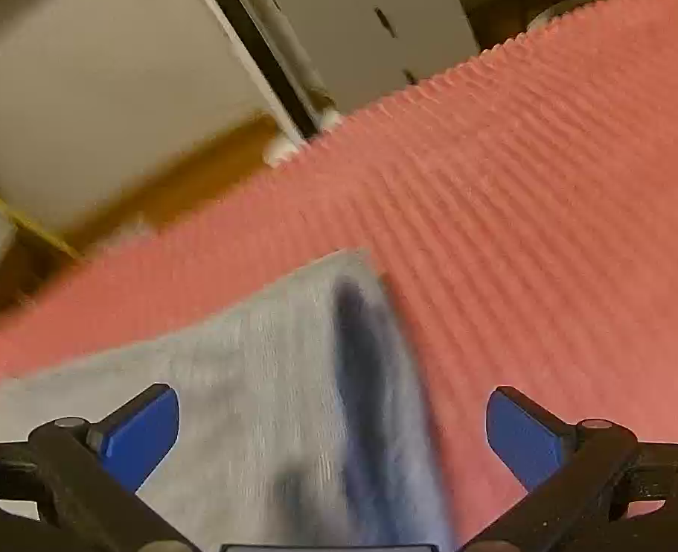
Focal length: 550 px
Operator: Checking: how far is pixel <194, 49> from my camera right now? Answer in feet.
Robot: Depth: 5.4 feet.
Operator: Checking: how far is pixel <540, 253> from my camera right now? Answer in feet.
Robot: Depth: 1.0 feet.
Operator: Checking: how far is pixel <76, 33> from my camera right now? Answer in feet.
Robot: Depth: 5.1 feet.
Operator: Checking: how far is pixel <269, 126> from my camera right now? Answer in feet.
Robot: Depth: 6.0 feet.
